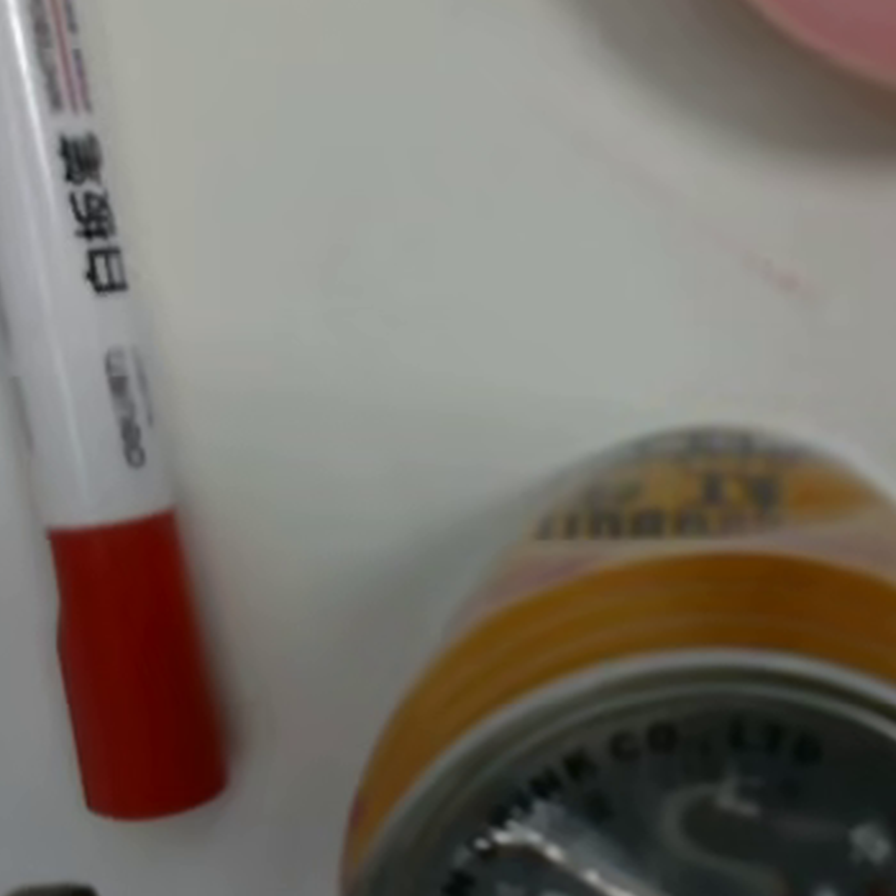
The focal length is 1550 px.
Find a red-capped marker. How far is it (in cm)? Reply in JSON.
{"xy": [75, 375], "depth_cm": 20.2}
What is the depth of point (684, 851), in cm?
12.2
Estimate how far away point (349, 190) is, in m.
0.206
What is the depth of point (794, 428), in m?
0.202
